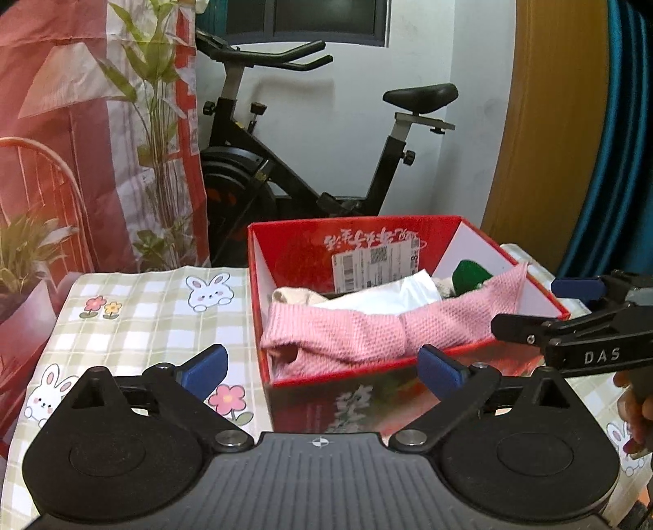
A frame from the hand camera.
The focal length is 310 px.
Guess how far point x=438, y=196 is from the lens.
48.1 in
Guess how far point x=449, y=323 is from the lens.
10.6 in
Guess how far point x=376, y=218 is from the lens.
15.4 in
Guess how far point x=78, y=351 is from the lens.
12.4 in
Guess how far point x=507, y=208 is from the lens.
26.8 in
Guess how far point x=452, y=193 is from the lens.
42.5 in
